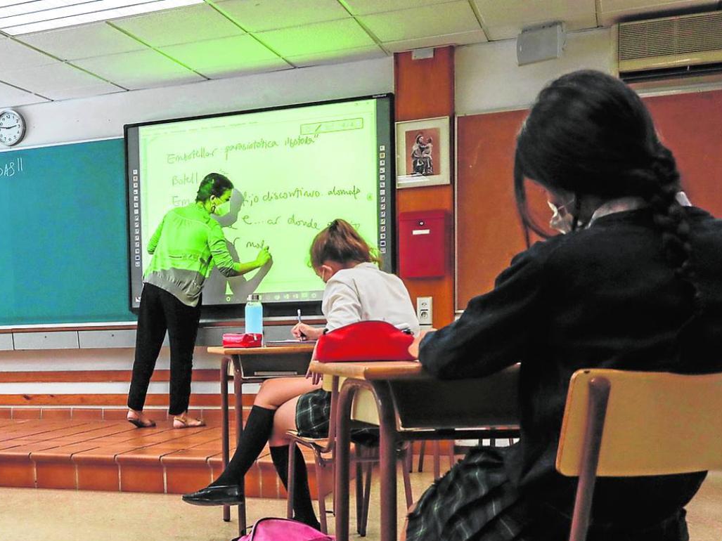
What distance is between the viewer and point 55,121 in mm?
5530

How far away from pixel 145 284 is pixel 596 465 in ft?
13.7

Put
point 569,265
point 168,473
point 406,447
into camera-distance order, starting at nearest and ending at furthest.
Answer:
point 569,265, point 406,447, point 168,473

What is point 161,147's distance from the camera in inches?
207

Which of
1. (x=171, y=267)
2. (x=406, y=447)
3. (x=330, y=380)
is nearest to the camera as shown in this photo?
(x=330, y=380)

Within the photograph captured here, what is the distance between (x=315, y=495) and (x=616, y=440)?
2.46 m

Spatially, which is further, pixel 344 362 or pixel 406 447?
pixel 406 447

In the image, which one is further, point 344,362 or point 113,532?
point 113,532

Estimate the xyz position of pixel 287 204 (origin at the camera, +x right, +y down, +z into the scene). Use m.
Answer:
(-0.49, -0.44, 5.03)

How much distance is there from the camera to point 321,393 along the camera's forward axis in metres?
2.41

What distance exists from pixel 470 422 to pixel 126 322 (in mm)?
4291

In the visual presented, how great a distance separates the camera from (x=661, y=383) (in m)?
0.98

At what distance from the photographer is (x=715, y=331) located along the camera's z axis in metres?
1.02

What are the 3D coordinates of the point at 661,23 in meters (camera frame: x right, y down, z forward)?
(1.66, -1.37, 4.22)

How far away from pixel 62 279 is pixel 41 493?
85.4 inches

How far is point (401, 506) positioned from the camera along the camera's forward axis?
125 inches

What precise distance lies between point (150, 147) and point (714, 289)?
188 inches

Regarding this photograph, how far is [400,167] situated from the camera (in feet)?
15.5

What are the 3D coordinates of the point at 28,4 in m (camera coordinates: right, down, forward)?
(-1.74, -1.39, 3.90)

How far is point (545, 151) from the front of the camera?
1.08m

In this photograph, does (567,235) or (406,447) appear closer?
(567,235)

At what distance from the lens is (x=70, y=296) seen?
545 cm

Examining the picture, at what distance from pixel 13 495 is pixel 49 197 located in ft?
8.40
